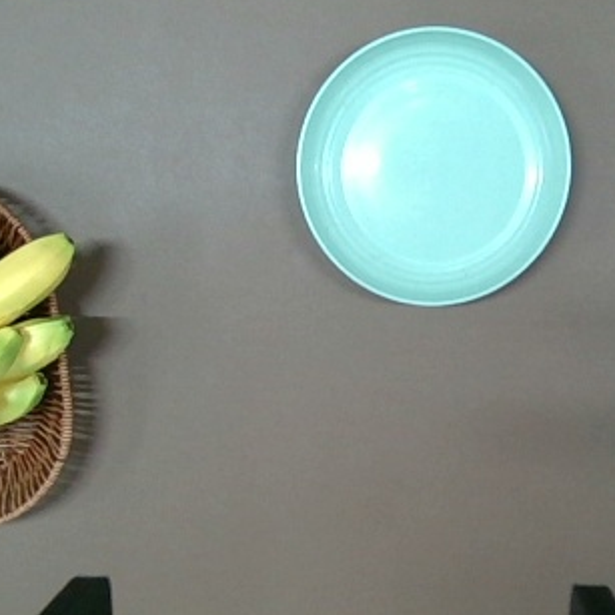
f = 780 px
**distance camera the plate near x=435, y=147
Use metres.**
about 0.579 m

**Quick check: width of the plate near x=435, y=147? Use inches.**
about 7.8 in

